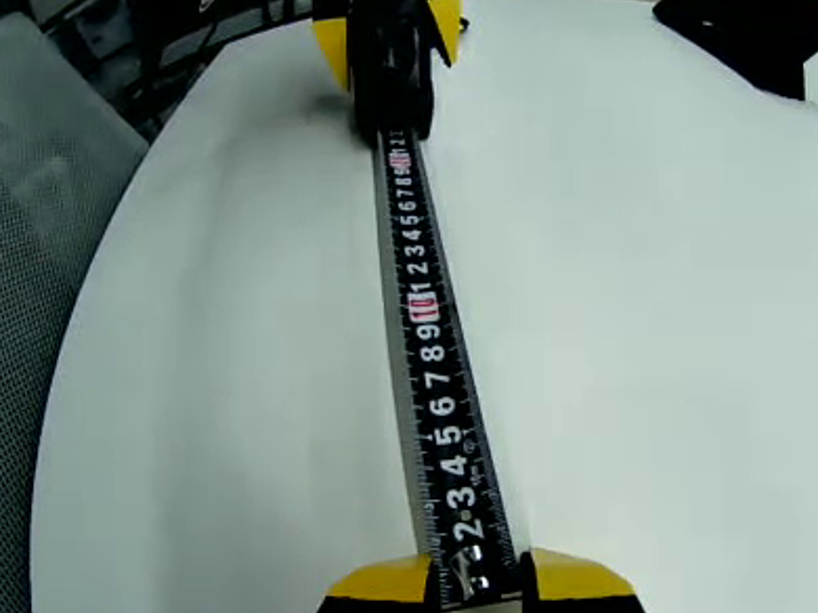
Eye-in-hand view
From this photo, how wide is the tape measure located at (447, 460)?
Probably around 1.0 inches.

